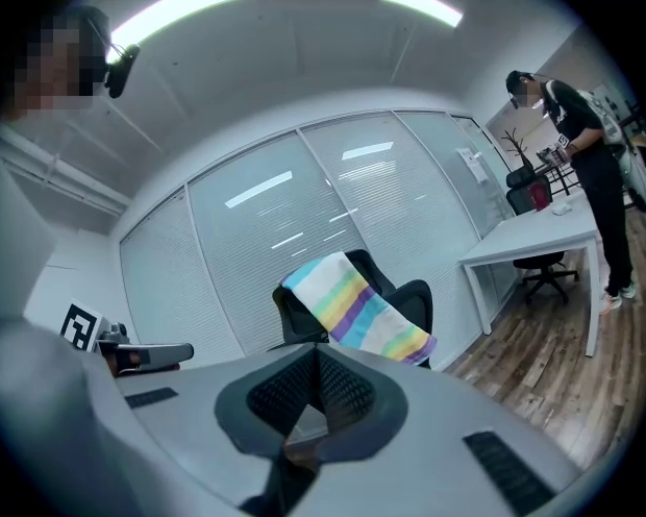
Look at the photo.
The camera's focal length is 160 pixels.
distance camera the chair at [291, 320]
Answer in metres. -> Approximately 0.420 m
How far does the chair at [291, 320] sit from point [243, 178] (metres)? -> Approximately 1.123 m
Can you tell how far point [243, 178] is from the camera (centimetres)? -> Approximately 104.3 cm
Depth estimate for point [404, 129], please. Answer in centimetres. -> Approximately 121.7 cm
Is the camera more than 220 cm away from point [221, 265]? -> No
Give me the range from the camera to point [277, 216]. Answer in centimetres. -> Approximately 101.4 cm
